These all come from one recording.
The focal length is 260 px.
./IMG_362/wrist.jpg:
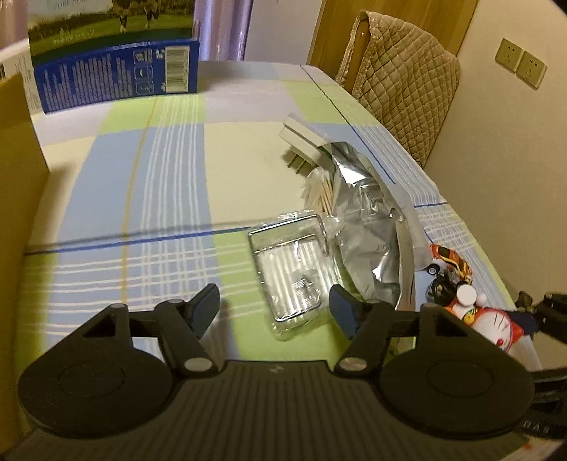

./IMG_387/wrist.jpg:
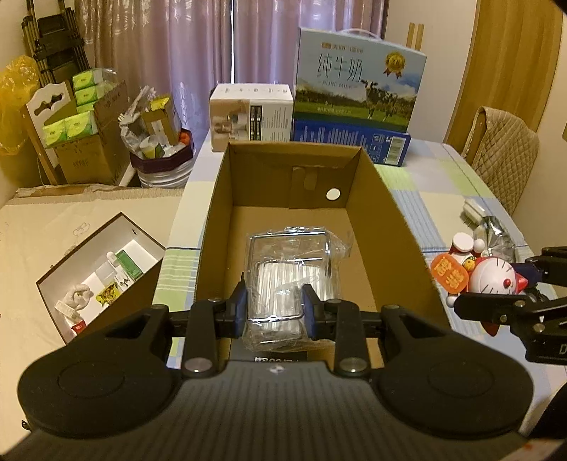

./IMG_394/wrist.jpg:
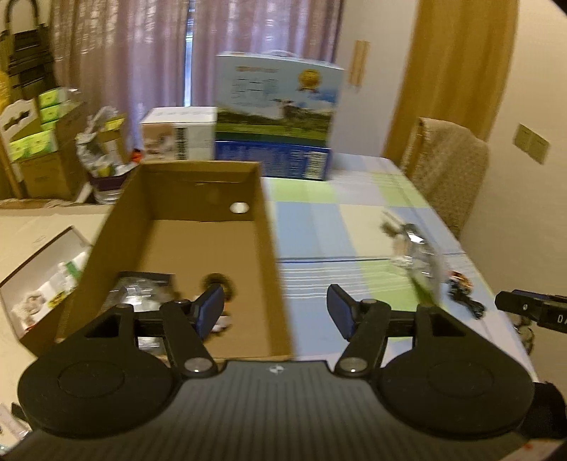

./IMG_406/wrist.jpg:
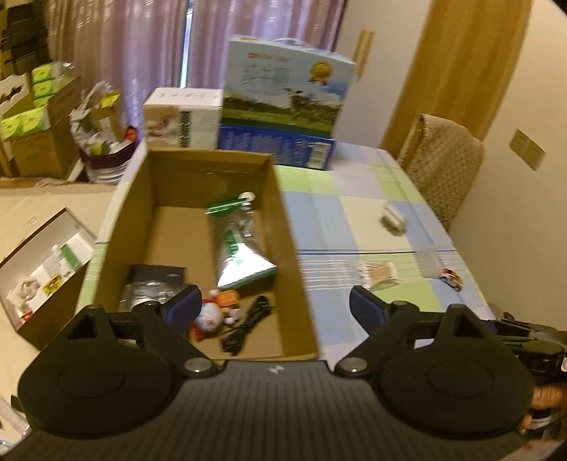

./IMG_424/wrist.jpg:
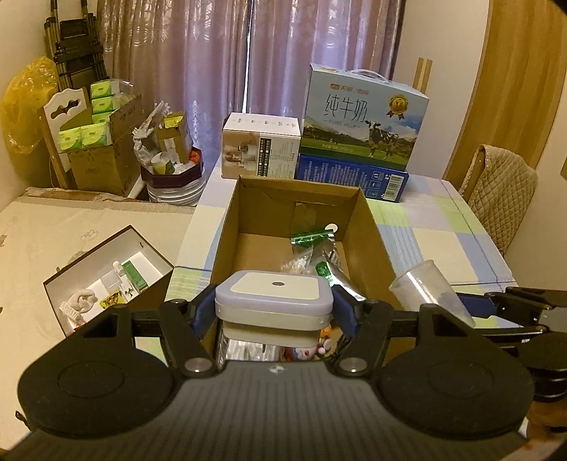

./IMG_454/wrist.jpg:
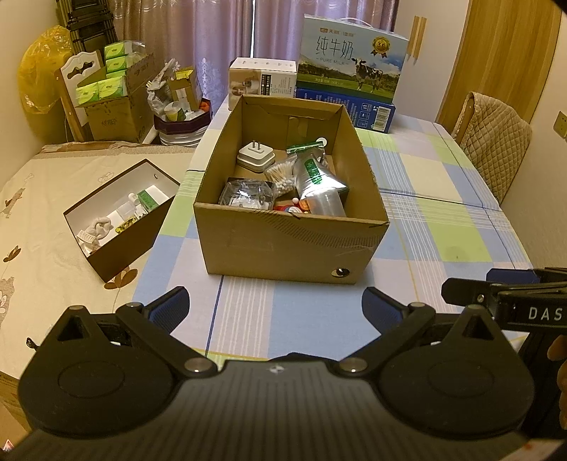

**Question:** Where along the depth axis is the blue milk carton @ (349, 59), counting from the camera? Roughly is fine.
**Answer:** 56 cm

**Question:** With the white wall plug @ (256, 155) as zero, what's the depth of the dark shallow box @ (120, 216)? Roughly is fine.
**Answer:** 25 cm

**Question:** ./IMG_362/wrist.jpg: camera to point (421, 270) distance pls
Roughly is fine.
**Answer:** 23 cm

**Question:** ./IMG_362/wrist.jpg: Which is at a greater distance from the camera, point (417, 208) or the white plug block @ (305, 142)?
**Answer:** point (417, 208)

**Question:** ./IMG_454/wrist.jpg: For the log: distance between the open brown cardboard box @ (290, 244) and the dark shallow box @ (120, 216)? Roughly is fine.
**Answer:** 71 cm

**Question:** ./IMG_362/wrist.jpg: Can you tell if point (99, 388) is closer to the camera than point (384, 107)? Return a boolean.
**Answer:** true

